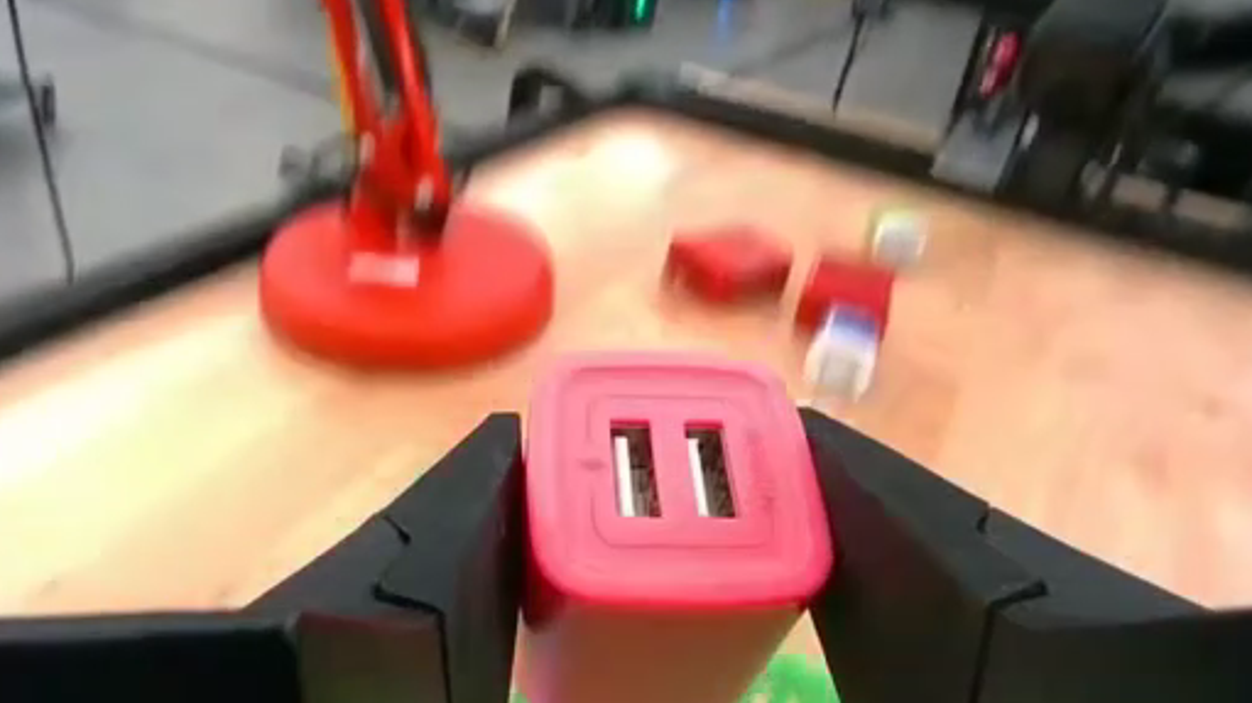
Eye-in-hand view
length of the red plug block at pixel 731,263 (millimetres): 68
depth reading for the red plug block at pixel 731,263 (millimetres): 427
